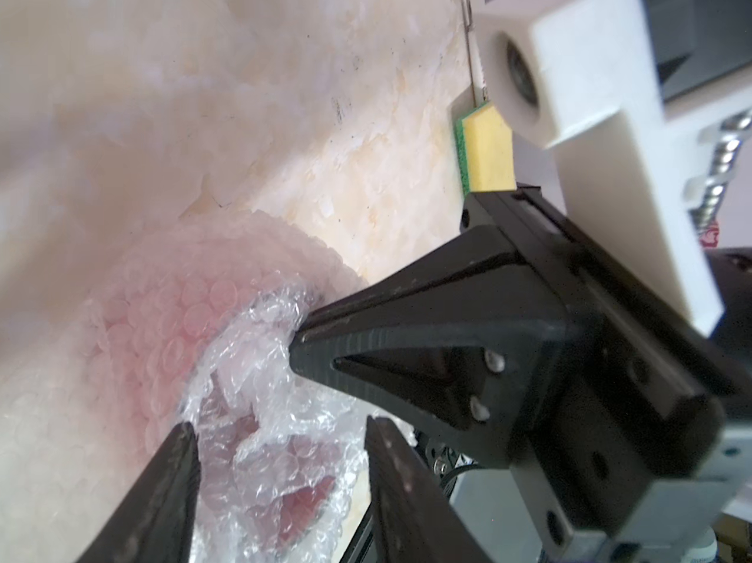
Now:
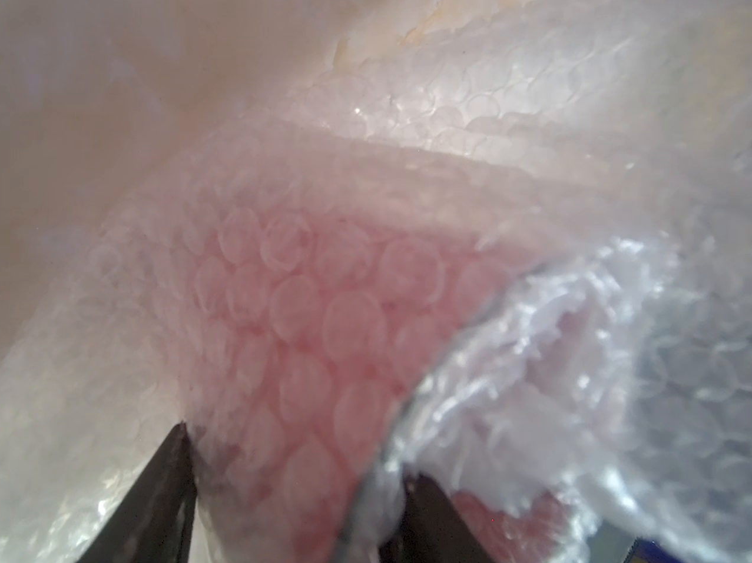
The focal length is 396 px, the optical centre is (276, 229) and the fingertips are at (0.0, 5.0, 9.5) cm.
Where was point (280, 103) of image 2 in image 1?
[167, 225]
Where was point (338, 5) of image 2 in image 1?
[200, 154]
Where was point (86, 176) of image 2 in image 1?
[35, 281]
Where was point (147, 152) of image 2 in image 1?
[76, 261]
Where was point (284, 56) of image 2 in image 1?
[166, 189]
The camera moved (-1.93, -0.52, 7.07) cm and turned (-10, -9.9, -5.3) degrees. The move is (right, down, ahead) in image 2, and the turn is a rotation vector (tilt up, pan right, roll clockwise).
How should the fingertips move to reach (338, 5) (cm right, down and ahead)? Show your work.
In image 1: (200, 154)
Lens distortion: small, but non-square pixels can throw off triangulation
Depth by eye ~ 13.1 cm
Right of the camera ~ 2.1 cm
Down from the camera ~ -7.0 cm
From the fingertips = (right, down, depth) - fingertips = (2.1, -7.0, 13.1) - (0.0, 5.0, 9.5) = (2.1, -12.0, 3.6) cm
Is that point where the fingertips would close? no
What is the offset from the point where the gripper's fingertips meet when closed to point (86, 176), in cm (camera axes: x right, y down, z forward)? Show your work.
In image 1: (35, 281)
Lens distortion: small
Without the rotation = (35, 281) rotated by (10, 9.9, 5.3) degrees = (121, 193)
Parallax in x = 121 - 86 = 35 px
Pixels from centre = 121 - 276 = -155 px
Depth = (focal length * move right - pixels from centre * move ahead) / parallax = (396 * (-1.93) - (-155) * 7.07) / 35 = (-764.28 - (-1095.85)) / 35 = 331.57 / 35 = 9.5 cm
Right of the camera = (x - centre x) * depth / focal length = (86 - 276) * 9.5 / 396 = -4.6 cm
Down from the camera = (y - centre y) * depth / focal length = (176 - 229) * 9.5 / 396 = -1.3 cm
From the fingertips = (right, down, depth) - fingertips = (-4.6, -1.3, 9.5) - (0.0, 5.0, 9.5) = (-4.6, -6.3, 0.0) cm
Is that point where the fingertips would close? no
